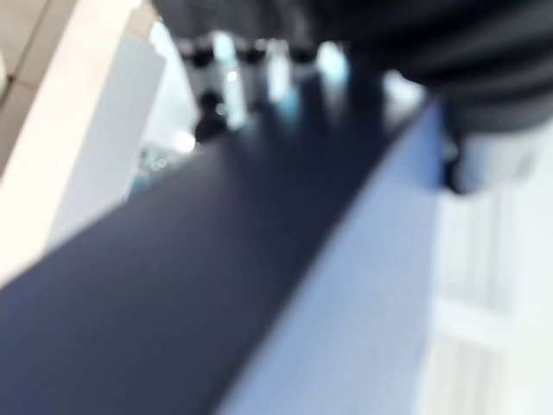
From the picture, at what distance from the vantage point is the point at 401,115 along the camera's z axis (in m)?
0.07

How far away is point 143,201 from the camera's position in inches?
1.92

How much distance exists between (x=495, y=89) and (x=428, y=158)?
0.151 ft

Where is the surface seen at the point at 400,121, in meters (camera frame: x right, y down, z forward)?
(0.030, -0.026, 0.068)

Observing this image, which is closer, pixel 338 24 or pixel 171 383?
pixel 171 383

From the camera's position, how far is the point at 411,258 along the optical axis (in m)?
0.09

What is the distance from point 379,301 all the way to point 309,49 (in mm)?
83

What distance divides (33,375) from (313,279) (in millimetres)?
33

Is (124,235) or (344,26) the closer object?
(124,235)

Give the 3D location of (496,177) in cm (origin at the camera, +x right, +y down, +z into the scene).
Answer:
(12.0, -2.5, 15.2)

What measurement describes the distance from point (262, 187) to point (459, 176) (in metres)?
0.15

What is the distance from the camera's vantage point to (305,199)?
4.7 cm

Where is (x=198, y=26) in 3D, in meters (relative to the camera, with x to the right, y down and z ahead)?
(-0.025, -0.059, 0.081)

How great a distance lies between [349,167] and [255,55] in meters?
0.06

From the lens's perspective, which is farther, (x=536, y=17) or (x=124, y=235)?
(x=536, y=17)

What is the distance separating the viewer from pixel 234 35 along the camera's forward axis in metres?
0.09

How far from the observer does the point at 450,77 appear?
99mm

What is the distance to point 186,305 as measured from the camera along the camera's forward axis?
0.109ft

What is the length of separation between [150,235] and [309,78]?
0.08m

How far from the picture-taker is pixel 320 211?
4.4 cm

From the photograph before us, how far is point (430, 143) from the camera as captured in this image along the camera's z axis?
0.289 feet
